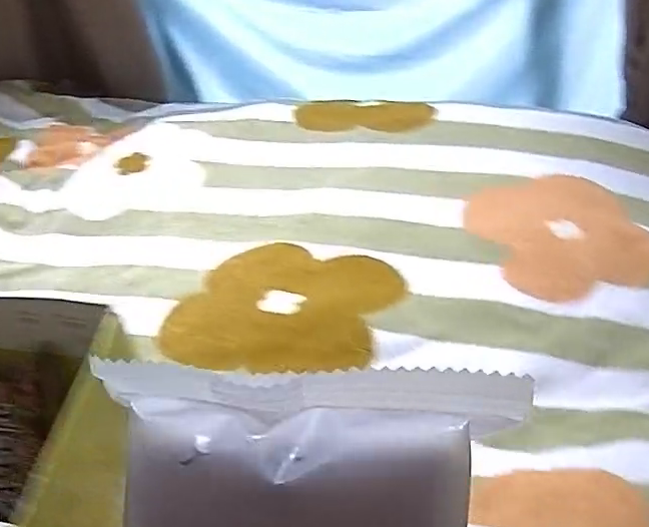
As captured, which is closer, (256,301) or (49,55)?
(256,301)

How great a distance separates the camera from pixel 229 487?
0.095 meters

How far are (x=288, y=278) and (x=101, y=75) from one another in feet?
3.313

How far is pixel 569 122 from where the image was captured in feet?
3.365

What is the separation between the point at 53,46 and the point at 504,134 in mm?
1166

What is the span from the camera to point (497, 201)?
87.4 cm

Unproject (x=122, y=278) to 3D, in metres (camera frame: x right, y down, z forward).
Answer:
(-0.284, 0.013, 0.845)

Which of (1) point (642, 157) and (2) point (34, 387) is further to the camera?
(1) point (642, 157)

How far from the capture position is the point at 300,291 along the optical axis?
766mm

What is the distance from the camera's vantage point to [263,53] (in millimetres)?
1463

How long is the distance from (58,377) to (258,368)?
1.155 feet

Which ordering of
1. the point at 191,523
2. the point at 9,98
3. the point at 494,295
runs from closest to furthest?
the point at 191,523
the point at 494,295
the point at 9,98

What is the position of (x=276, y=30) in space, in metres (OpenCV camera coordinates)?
(-0.102, -0.573, 1.418)

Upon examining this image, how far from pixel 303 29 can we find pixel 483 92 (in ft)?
1.415

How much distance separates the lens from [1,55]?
139.9 centimetres

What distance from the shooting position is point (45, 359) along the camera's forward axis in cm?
33.5

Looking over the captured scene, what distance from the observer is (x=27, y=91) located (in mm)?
1372

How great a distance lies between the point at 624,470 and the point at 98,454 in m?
0.441

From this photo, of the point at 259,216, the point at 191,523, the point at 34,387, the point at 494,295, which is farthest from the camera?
the point at 259,216

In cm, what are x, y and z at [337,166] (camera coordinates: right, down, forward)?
(2.1, -15.8, 99.4)

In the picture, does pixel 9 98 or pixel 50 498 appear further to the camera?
pixel 9 98

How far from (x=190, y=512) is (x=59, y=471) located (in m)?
0.177

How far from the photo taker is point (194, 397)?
10.9 centimetres
